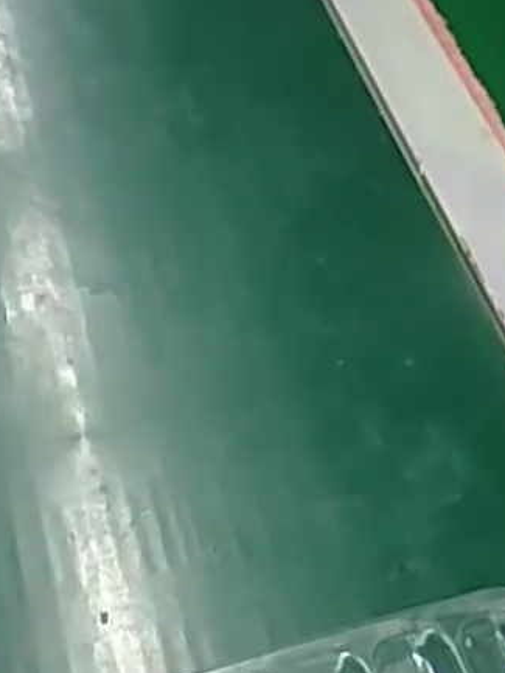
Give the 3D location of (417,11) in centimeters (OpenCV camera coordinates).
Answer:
(7.8, -15.4, 48.4)

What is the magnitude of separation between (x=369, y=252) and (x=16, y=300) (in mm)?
136

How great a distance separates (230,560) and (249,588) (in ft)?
0.034

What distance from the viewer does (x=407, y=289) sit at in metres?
0.380

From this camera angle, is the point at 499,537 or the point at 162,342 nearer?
the point at 499,537

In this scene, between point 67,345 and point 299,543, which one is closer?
point 299,543

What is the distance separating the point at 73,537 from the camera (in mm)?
305

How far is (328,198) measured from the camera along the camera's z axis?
1.326 feet

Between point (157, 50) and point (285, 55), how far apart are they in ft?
0.189

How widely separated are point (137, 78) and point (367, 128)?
101 millimetres

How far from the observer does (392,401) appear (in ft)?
1.147

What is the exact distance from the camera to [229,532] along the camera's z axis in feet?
1.021

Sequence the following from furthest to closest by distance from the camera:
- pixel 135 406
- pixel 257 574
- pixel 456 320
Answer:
1. pixel 456 320
2. pixel 135 406
3. pixel 257 574

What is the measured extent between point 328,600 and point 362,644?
0.117ft

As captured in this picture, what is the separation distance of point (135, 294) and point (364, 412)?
9.3 centimetres

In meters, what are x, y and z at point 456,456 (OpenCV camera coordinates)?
(0.068, 0.040, 0.337)

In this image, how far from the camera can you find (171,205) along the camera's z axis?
0.389 m

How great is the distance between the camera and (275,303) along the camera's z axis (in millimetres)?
368

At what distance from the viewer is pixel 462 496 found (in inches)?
12.88

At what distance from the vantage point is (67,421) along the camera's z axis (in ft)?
1.072

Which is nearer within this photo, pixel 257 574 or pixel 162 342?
pixel 257 574

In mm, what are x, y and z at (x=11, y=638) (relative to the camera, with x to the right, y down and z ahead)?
(-70, 87, 284)

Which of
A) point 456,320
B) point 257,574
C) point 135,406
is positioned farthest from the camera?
point 456,320
